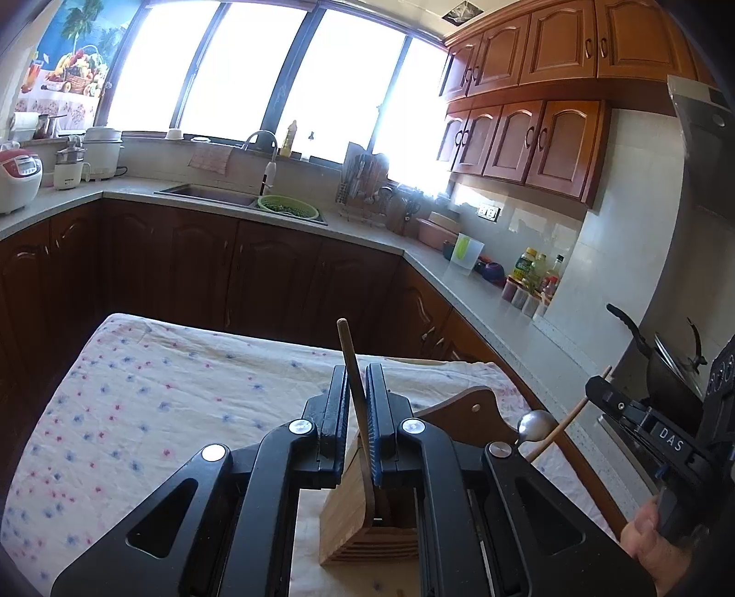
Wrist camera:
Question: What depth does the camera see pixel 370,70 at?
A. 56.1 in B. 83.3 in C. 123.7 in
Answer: A. 56.1 in

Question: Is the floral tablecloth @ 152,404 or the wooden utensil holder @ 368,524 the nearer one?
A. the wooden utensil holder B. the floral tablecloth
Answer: A. the wooden utensil holder

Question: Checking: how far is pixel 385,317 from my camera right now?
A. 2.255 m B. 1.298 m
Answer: B. 1.298 m

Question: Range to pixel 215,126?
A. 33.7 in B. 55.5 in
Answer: B. 55.5 in

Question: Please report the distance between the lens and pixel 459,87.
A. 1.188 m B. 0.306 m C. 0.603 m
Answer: A. 1.188 m

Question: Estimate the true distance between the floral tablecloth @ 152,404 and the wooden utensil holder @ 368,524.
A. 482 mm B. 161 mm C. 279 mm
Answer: C. 279 mm

